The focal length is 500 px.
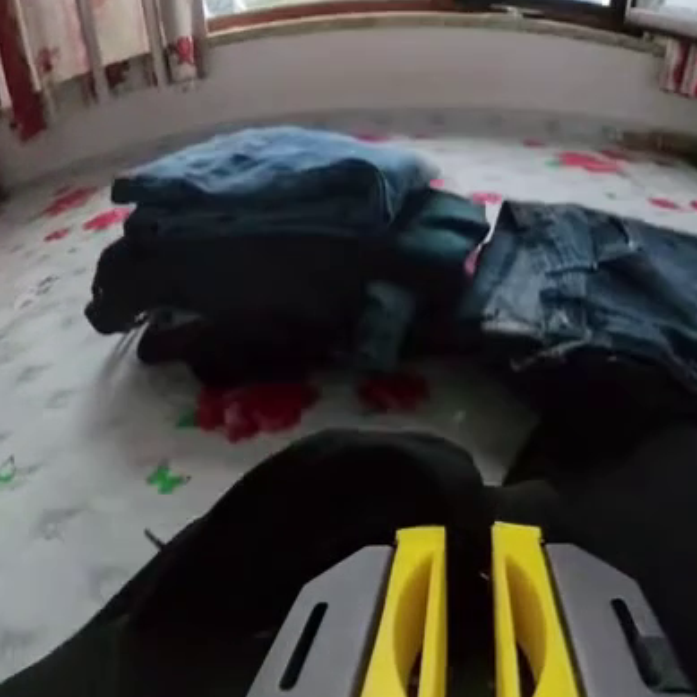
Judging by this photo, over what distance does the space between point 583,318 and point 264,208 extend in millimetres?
295

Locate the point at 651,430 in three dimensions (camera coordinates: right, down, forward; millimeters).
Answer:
(237, 51, 351)

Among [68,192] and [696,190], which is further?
[68,192]

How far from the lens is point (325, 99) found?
1562 millimetres

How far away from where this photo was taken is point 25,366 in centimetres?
69.7

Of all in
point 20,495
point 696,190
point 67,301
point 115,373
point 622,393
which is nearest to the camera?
point 622,393

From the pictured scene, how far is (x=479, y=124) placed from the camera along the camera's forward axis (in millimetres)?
1551

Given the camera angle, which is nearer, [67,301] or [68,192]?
[67,301]

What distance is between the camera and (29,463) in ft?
1.703

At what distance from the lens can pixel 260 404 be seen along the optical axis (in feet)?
1.759

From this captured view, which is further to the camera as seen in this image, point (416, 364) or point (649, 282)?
point (416, 364)

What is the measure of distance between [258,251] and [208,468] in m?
0.204

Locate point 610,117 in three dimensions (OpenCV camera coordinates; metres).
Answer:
(0.777, -0.815, 1.496)

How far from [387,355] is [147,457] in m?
0.258

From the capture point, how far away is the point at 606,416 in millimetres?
382

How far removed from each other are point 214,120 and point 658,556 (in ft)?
5.640

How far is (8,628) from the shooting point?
13.80 inches

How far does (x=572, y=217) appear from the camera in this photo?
1.670ft

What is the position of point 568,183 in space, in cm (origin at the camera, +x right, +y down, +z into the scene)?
(47.3, -40.6, 110.6)

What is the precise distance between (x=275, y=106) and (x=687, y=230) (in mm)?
1216

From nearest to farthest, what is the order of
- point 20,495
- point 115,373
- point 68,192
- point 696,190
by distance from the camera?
point 20,495 < point 115,373 < point 696,190 < point 68,192

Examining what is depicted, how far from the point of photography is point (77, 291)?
868 millimetres

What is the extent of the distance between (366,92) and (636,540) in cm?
157.8
